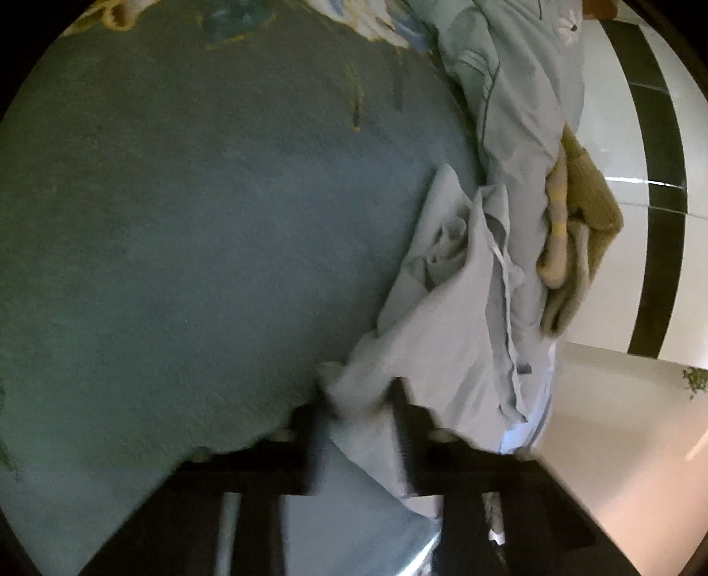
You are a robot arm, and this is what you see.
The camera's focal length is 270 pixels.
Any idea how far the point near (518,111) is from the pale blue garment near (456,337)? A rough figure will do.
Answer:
About 205 millimeters.
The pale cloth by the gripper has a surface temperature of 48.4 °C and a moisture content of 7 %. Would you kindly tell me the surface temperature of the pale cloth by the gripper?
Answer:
The surface temperature of the pale cloth is 48.4 °C.
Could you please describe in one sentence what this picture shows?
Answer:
A dark gripper reaches towards a pale piece of clothing on a blue-green surface with a floral pattern, with more fabric items and a tiled wall to the right.
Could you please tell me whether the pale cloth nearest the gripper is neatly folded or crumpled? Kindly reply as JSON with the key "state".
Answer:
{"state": "crumpled"}
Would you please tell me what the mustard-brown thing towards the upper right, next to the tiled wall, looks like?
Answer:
It looks like a soft, knitted fabric item in mustard-brown with lighter patches.
